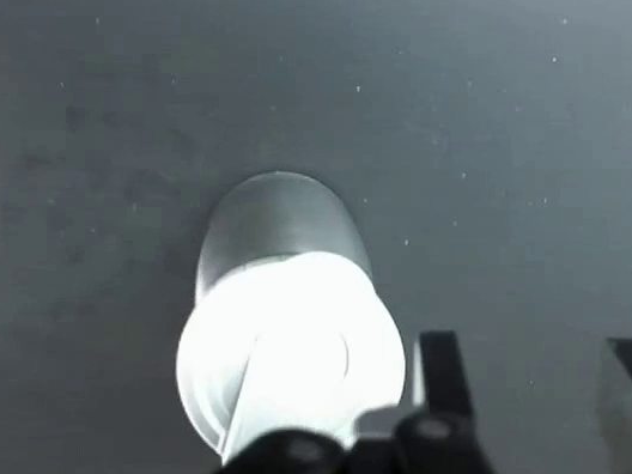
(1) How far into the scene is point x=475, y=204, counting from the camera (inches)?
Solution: 22.5 in.
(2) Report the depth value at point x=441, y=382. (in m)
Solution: 0.147 m.
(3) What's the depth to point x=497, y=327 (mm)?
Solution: 589 mm.
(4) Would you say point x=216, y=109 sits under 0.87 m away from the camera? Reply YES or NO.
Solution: YES.
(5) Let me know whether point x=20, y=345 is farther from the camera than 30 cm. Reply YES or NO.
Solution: YES.
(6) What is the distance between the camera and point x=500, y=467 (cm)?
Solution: 61.2 cm.
